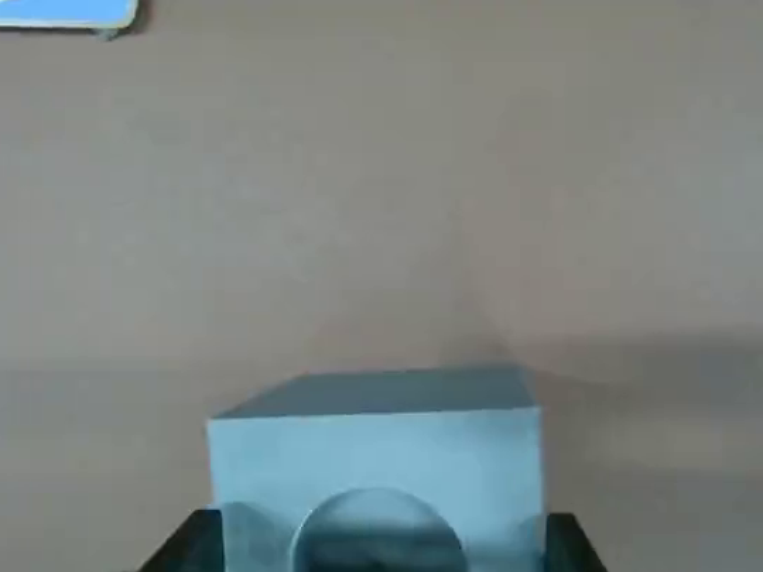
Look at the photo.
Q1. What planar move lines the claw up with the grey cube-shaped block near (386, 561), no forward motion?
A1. left: 0 mm, then down: 13 mm

